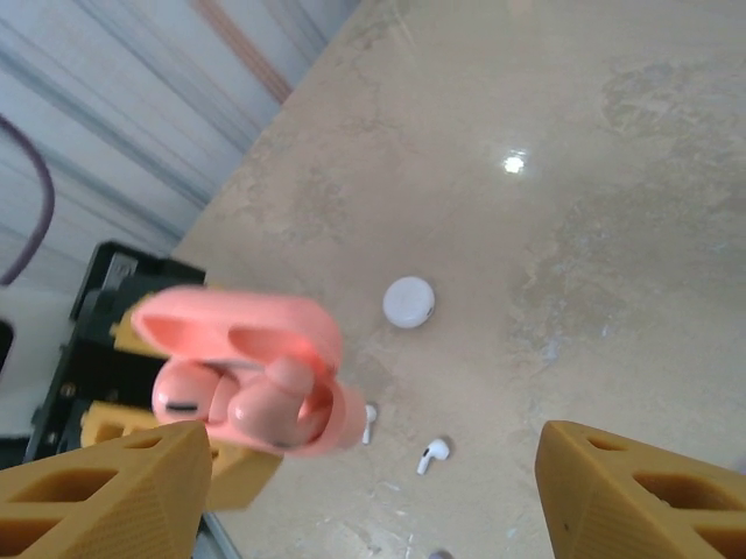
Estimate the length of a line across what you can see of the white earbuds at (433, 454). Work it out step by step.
Real size ≈ 3.4 cm
Edge pixels: (417, 472), (446, 442)
Size in the image = √((446 - 417)² + (472 - 442)²) = 42 px
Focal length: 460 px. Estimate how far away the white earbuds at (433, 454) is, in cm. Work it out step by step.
Depth = focal length × real size / size in the image = 460 × 3.4 / 42 = 37.2 cm
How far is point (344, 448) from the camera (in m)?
0.123
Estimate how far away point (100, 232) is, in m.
0.674
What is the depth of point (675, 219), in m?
0.353
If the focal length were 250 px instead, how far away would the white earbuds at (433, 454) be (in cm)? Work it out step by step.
Depth = focal length × real size / size in the image = 250 × 3.4 / 42 = 20.2 cm
